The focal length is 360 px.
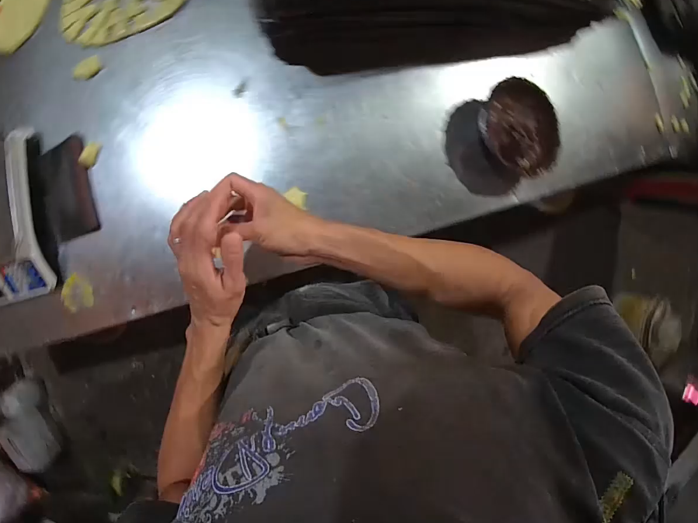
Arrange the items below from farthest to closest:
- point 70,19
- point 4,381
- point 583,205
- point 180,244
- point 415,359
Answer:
point 583,205, point 4,381, point 70,19, point 180,244, point 415,359

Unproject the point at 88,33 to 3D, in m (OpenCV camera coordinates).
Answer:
(-0.532, -0.487, 0.488)

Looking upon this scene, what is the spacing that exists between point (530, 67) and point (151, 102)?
32.78 inches

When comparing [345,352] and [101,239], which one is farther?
[101,239]

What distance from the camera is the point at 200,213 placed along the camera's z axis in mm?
336

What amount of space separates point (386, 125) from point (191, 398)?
22.00 inches

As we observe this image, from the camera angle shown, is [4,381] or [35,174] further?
[4,381]

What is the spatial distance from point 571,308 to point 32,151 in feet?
3.01

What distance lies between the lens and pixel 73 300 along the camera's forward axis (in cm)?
55.3

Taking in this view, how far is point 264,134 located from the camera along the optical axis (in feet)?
1.98

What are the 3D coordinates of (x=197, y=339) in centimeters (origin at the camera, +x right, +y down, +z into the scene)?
(-17.0, 9.0, 37.5)

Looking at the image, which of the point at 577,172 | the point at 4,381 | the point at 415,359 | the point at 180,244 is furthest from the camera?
the point at 4,381

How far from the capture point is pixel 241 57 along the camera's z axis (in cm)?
57.9

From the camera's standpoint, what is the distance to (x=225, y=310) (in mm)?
365

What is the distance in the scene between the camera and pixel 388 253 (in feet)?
1.26

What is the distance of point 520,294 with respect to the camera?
1.142ft

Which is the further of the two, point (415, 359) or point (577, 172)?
point (577, 172)

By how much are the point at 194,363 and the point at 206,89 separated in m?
0.49

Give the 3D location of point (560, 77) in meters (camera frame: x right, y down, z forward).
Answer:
(0.547, -0.453, 0.704)

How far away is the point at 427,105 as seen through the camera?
653mm

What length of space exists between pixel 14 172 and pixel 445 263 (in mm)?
718

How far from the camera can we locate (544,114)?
2.128ft

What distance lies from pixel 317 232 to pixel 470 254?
0.17 metres
